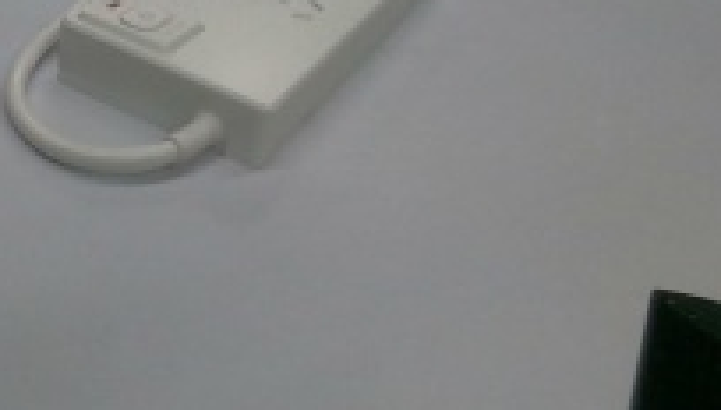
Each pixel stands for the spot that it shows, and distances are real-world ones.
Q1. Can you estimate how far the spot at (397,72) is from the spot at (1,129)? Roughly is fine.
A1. 173 mm

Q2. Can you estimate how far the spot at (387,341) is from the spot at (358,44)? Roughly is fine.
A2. 152 mm

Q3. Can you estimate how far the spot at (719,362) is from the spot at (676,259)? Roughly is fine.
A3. 215 mm

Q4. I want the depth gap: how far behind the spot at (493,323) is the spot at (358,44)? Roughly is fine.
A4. 91 mm

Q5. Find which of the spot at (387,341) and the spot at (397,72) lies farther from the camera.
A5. The spot at (397,72)

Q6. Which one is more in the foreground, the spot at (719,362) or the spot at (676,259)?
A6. The spot at (719,362)

